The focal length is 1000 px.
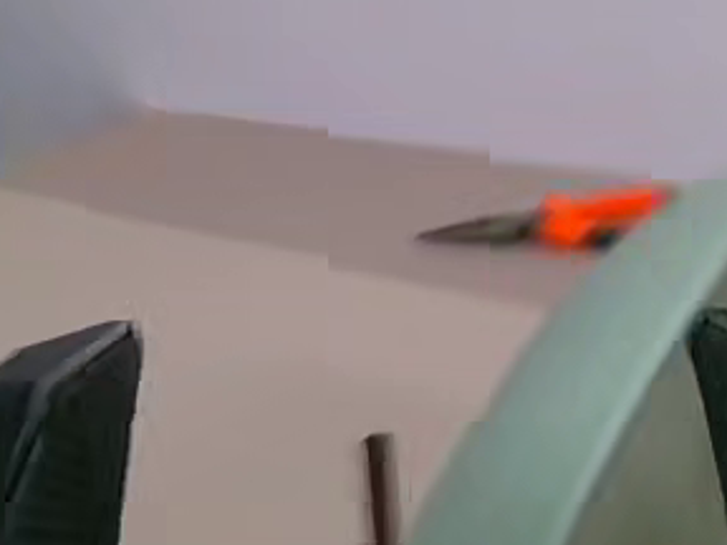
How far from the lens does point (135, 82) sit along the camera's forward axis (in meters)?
0.856

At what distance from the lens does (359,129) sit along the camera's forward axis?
2.480 ft

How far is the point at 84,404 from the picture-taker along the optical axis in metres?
0.081

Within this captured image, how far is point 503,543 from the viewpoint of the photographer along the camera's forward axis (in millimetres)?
84

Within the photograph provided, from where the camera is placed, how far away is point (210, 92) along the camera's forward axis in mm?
822
